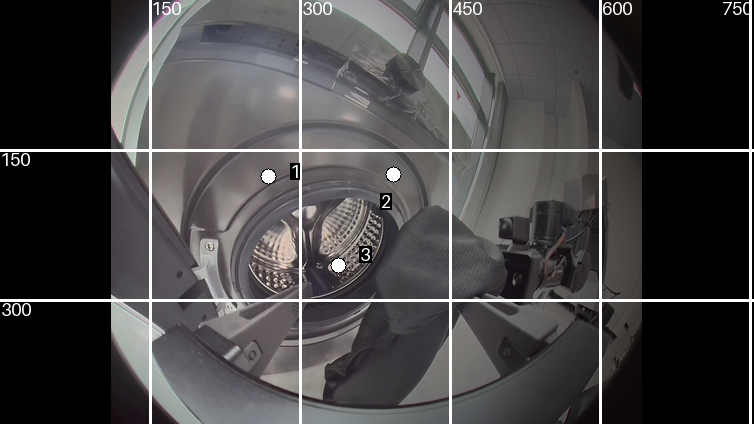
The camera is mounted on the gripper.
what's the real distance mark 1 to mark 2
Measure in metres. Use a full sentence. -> Going straight from mark 1 to mark 2 covers 0.171 m.
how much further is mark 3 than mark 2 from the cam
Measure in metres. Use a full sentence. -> Depth-wise, mark 3 exceeds mark 2 by 0.311 m.
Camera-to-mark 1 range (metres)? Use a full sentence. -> The scene depth at mark 1 is 0.125 m.
